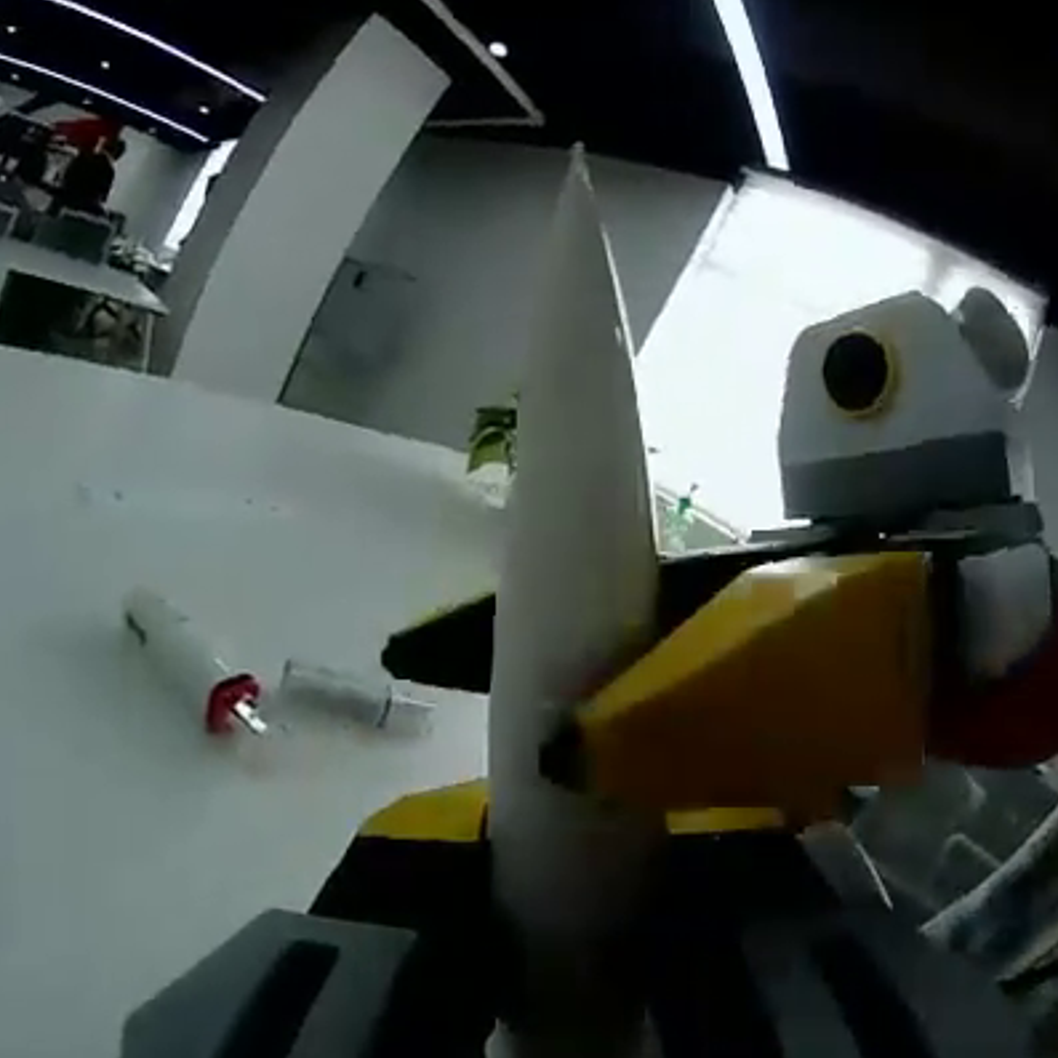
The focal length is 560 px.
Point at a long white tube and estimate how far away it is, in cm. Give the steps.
Location: (576, 592)
Opposite edges: (495, 639), (647, 637)
Span in pixels = √((647 - 495)² + (639 - 637)²) = 152 px
True span ≈ 2.1 cm
Depth = focal length · true span / span in pixels = 560 · 2.1 / 152 = 7.7 cm
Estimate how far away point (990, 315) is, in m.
0.124
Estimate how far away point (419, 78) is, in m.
2.263
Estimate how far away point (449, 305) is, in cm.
308.1
